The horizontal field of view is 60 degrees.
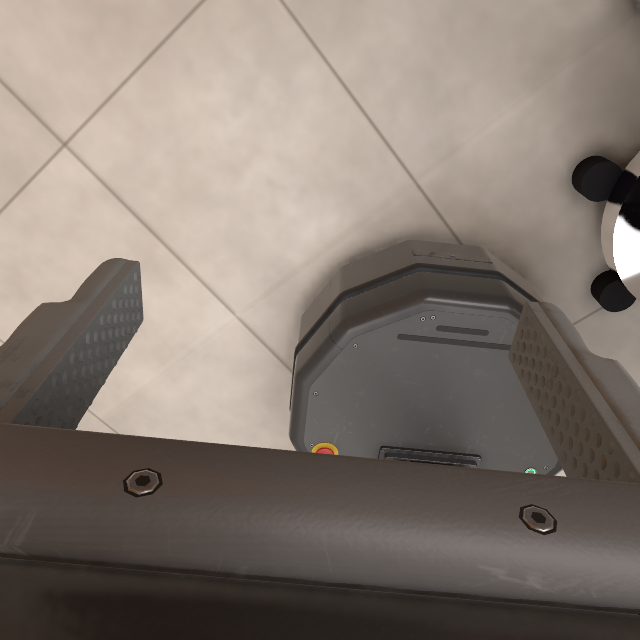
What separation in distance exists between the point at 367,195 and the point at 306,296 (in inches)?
9.48

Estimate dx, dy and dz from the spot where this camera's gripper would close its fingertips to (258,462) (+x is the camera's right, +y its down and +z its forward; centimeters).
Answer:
(-1.1, 2.2, -8.9)

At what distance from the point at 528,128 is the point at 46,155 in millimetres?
861

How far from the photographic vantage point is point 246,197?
1.03 metres

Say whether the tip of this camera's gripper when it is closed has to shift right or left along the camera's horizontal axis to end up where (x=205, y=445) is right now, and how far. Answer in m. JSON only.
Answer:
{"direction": "left", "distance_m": 0.019}

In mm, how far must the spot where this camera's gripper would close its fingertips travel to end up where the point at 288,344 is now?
1027

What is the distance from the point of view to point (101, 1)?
88.2cm

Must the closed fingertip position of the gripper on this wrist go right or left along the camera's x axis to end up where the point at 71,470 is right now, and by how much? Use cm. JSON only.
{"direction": "left", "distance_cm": 3.5}

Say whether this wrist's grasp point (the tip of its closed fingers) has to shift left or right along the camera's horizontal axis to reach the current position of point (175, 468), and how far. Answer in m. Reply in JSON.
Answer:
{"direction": "left", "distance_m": 0.022}

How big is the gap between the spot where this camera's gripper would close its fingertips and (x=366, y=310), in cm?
70.6

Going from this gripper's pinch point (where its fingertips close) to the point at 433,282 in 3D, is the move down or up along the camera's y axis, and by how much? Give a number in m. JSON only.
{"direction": "up", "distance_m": 0.056}

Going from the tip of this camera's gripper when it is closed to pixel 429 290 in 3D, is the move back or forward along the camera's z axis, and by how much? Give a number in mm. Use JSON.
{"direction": "forward", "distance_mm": 680}

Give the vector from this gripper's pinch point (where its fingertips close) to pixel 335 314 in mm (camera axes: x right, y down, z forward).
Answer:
(23, -6, 755)

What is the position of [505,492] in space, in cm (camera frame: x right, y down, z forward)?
(2.5, 2.3, 7.4)

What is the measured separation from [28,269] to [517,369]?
1162 millimetres

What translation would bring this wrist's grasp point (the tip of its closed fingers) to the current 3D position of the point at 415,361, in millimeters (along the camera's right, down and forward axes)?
(151, 70, 725)

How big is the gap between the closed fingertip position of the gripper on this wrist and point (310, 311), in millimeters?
902

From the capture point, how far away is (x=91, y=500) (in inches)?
2.61

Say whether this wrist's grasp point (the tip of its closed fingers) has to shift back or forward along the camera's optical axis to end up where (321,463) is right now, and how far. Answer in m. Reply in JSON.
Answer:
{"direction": "back", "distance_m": 0.088}

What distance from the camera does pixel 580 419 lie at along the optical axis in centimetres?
12.1
